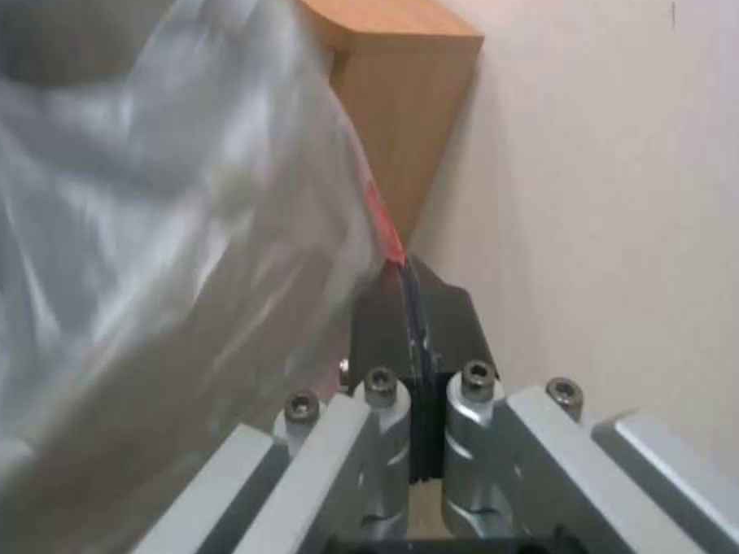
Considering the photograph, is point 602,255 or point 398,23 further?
point 602,255

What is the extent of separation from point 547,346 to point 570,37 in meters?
0.33

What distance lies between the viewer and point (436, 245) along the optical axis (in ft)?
2.17

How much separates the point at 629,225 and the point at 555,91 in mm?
164

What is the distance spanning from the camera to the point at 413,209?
60.7 centimetres

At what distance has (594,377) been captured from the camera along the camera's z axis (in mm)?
587

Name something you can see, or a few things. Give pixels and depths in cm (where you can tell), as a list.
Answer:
- wall (612, 186): 50.8 cm
- bag (157, 227)

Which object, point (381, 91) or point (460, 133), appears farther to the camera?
point (460, 133)

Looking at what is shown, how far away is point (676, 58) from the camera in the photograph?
44.0 cm

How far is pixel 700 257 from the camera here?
1.578 feet

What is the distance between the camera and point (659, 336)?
52.8 cm

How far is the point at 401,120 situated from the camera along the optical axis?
0.41 meters

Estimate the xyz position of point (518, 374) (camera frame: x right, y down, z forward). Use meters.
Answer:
(0.246, 0.121, 0.649)

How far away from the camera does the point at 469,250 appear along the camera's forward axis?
0.63m

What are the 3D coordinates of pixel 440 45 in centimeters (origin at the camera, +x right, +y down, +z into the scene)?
(7.3, -18.1, 40.6)

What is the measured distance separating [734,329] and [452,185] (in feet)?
1.26

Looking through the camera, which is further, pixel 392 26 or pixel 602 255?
pixel 602 255

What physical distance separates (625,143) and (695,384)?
263mm
